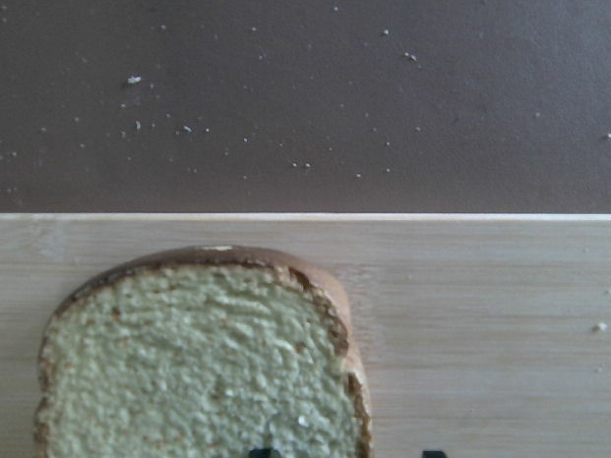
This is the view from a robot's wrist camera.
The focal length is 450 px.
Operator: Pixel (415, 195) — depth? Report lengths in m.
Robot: The distance from the camera to pixel (415, 195) is 0.176 m.
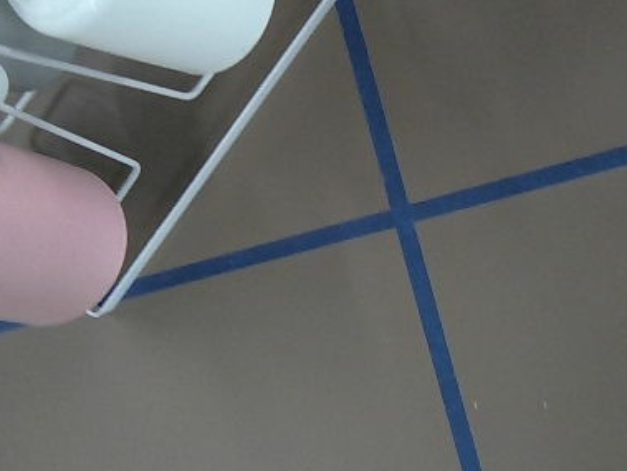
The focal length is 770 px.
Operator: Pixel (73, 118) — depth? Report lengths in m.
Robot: The distance from the camera to pixel (73, 118) is 0.422 m.
